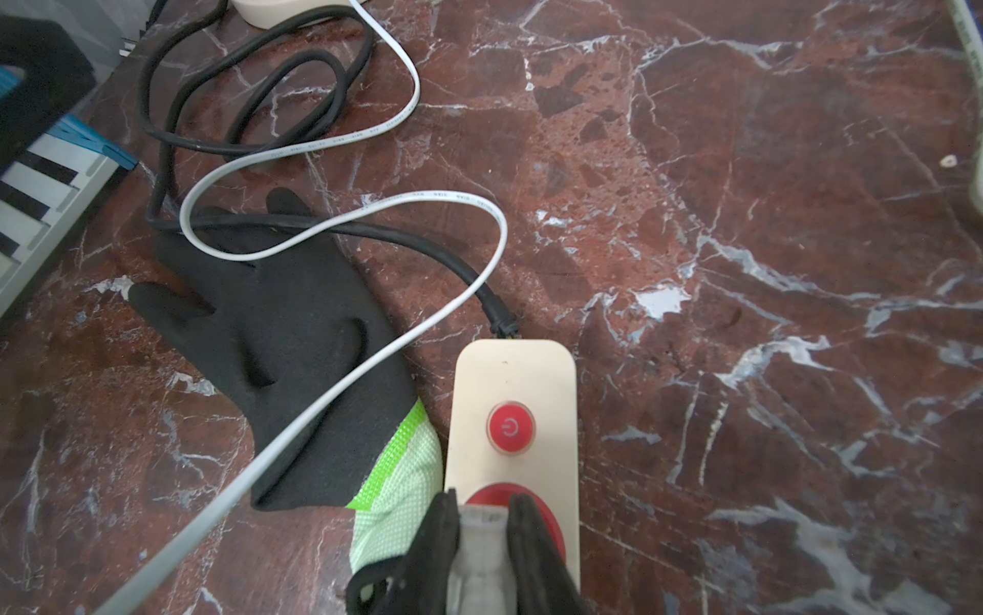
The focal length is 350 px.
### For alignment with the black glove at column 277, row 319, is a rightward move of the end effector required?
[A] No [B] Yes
[A]

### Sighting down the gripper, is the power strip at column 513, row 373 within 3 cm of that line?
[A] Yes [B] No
[A]

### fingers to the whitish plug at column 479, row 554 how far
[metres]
0.019 m.

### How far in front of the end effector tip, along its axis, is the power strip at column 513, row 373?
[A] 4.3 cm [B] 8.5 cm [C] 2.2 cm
[A]

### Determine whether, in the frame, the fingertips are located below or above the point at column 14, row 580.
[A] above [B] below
[A]

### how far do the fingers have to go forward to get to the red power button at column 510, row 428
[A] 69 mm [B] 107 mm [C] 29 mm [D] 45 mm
[C]

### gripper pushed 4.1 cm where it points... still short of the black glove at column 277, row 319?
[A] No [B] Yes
[B]

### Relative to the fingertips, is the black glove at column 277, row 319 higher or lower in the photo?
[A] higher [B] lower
[A]

